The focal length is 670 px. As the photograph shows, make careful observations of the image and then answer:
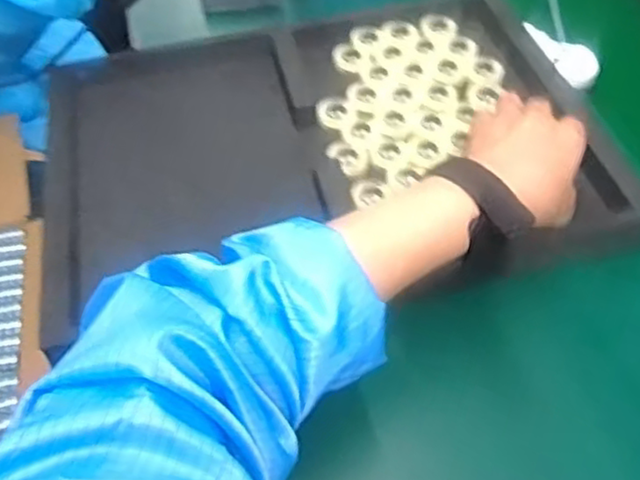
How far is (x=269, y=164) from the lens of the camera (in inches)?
20.72

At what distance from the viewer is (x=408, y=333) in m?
0.45

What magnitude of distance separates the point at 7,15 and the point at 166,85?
0.13 metres

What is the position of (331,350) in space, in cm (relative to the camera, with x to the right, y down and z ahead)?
(0.5, 5.2, 32.3)

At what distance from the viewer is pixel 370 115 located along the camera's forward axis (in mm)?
544

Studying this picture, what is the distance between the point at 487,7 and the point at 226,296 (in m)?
0.43

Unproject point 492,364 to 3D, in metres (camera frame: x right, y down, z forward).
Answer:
(0.110, 0.080, 0.442)

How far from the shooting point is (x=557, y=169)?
40.3cm

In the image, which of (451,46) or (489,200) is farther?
(451,46)

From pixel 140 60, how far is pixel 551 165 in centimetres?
36.2

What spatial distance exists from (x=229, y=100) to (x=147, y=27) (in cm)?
14.3

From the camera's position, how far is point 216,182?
1.715ft

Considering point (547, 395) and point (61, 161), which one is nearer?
point (547, 395)

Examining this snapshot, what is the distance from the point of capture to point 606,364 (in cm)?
44.4

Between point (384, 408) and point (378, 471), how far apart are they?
1.49 inches

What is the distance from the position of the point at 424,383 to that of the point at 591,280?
132 mm

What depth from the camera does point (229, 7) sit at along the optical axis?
65.9 cm

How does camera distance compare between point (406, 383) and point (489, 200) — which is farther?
point (406, 383)

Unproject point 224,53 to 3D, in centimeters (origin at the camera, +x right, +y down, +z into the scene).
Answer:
(-8.5, -16.6, 58.8)

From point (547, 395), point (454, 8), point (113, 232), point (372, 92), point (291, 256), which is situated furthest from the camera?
point (454, 8)

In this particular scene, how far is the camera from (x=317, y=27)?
23.39 inches

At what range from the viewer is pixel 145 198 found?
20.15 inches

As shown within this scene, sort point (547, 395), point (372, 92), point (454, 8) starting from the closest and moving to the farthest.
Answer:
point (547, 395) < point (372, 92) < point (454, 8)
